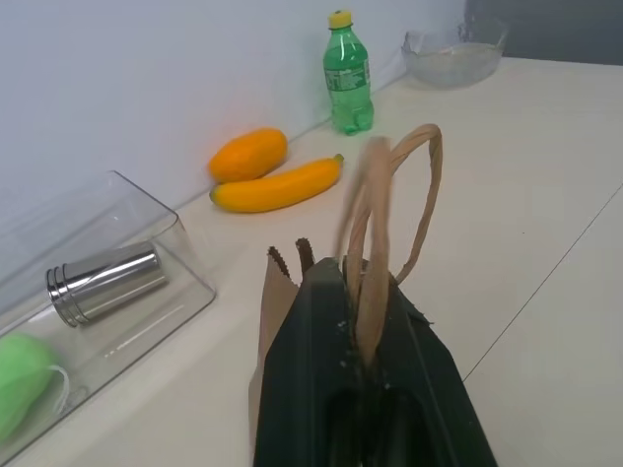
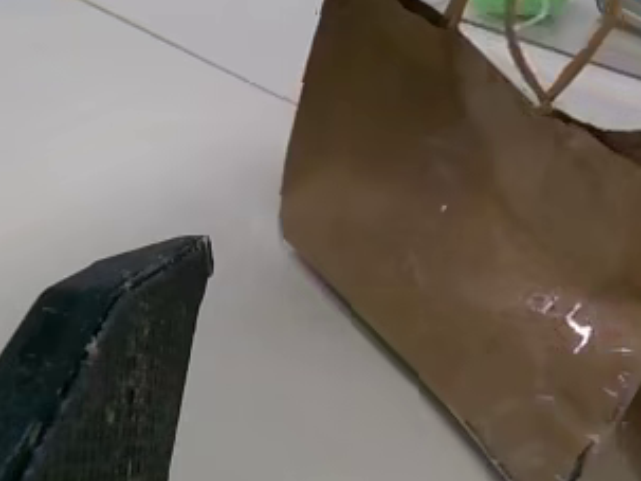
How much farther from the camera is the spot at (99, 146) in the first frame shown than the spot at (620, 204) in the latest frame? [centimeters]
15.4
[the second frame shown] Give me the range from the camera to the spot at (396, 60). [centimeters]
33.4
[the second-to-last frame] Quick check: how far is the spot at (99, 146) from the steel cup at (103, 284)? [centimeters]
16.1
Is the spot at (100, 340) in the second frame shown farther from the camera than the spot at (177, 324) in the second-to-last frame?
No.
